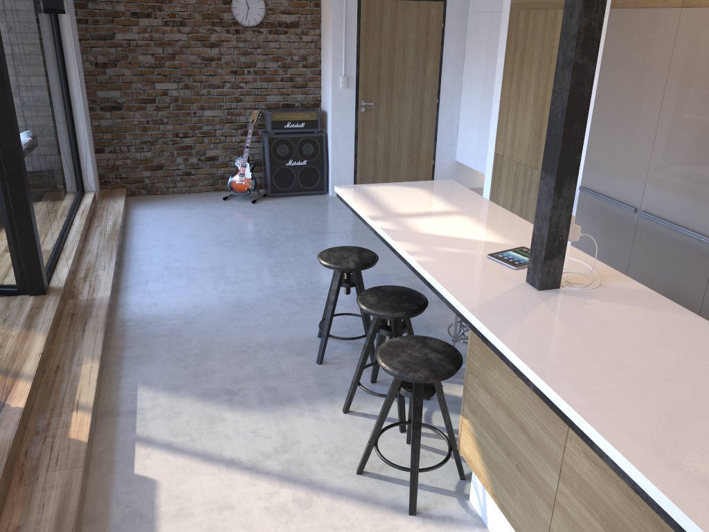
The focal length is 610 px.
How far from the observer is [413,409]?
250 cm

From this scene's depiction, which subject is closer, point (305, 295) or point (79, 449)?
point (79, 449)

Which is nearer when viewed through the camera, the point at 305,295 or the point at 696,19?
the point at 696,19

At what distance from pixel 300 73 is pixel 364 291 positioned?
454 cm

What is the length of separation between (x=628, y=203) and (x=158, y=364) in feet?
10.1

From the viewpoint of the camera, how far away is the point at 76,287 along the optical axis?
434 centimetres

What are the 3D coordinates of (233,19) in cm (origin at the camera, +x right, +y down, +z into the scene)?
(-128, -272, 652)

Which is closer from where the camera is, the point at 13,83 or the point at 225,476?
the point at 225,476

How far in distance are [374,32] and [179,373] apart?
14.8 ft

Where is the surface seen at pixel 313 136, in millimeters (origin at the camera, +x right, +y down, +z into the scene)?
(-458, -1566, 6936)

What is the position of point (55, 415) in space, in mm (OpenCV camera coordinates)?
(-1441, 676, 2954)

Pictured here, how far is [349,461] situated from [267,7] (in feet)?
17.6

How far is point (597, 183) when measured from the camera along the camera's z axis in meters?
4.17

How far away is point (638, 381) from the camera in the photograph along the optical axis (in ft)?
6.05

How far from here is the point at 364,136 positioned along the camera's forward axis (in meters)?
6.93

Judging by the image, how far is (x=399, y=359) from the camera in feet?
8.14

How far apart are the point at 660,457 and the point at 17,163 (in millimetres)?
3661

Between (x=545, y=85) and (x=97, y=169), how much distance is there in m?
4.72

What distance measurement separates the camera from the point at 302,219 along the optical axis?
6.27 m

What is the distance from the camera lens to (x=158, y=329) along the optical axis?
401 centimetres

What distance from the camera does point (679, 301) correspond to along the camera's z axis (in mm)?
3574

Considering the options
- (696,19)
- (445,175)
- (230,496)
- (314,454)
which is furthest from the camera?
(445,175)

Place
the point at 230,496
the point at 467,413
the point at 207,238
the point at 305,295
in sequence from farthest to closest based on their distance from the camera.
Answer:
the point at 207,238
the point at 305,295
the point at 230,496
the point at 467,413
